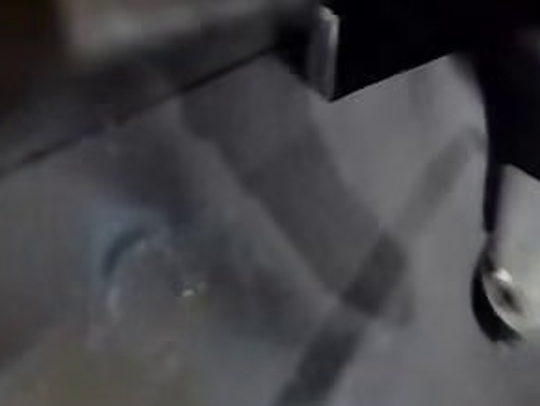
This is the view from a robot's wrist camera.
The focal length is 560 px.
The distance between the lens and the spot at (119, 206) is 11.0 centimetres.
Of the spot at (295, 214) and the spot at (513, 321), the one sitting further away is the spot at (295, 214).
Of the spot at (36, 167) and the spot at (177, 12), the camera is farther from the spot at (36, 167).
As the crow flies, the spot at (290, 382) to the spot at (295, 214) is 3.6 centimetres.
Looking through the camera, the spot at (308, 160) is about 12.6 centimetres away.
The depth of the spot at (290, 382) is 12.3 centimetres.
